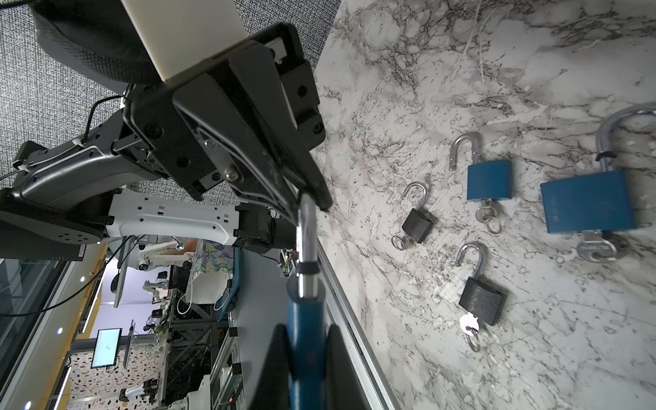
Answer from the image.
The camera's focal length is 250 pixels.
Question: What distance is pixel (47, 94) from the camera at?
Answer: 49.7 centimetres

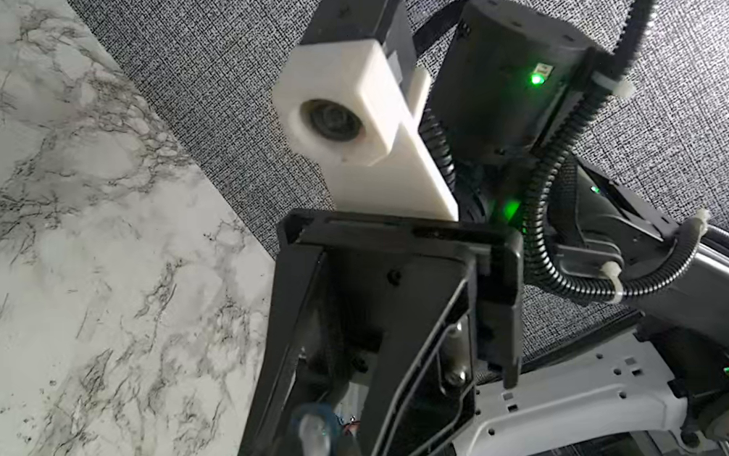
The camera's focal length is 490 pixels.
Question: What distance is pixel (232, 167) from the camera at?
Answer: 69.3 centimetres

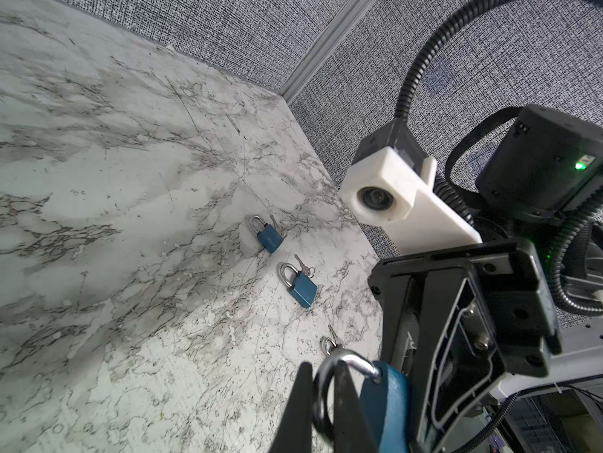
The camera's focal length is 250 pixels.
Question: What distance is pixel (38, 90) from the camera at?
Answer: 28.9 centimetres

